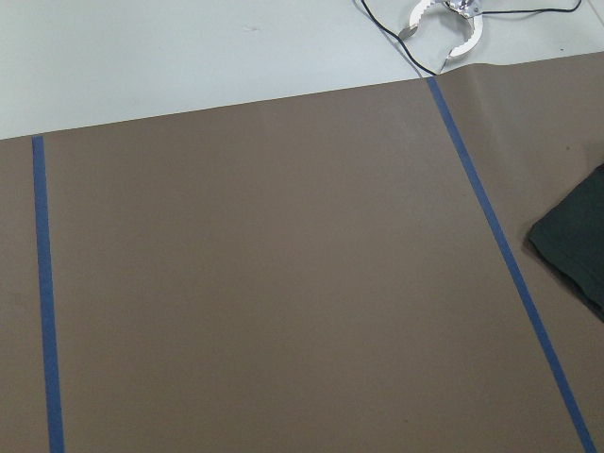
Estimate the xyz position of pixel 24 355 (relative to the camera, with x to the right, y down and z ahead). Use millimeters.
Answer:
(-214, 97, 337)

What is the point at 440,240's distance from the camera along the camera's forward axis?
0.413 m

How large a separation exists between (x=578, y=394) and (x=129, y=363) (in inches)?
14.71

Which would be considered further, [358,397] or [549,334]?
[549,334]

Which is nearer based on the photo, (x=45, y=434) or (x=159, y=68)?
(x=45, y=434)

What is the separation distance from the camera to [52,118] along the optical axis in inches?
20.69

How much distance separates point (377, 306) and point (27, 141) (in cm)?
35.2

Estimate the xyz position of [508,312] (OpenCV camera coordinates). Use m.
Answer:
(0.185, 0.075, 0.394)

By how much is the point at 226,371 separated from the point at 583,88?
1.629 ft

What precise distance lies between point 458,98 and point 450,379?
29.2 cm

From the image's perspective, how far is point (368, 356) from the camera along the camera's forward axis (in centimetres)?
36.6

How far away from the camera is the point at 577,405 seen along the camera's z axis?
37.0cm

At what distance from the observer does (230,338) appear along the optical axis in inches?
14.13

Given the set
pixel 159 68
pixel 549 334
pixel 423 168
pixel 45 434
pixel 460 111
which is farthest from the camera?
pixel 159 68

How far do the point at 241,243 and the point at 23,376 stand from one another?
0.195 meters

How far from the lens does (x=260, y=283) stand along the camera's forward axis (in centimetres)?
37.8

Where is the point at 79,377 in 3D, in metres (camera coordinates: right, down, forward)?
(-0.171, 0.114, 0.335)

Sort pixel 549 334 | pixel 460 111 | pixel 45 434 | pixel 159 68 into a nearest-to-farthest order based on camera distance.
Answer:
pixel 45 434 < pixel 549 334 < pixel 460 111 < pixel 159 68

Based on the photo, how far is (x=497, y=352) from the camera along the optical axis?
37.9 centimetres

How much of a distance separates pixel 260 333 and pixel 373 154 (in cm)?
20.7

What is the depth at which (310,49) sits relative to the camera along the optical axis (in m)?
0.613

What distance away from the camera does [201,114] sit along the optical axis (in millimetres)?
433
